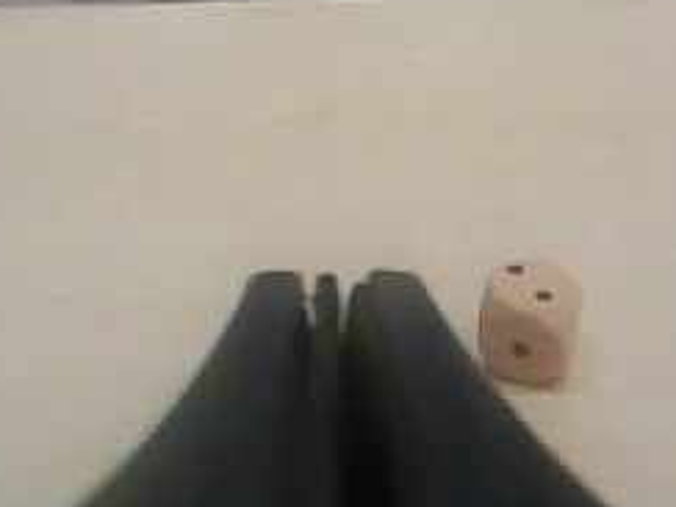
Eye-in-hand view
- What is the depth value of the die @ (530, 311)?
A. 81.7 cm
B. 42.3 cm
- B
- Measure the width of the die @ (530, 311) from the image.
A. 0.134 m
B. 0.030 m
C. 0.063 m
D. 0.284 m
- B
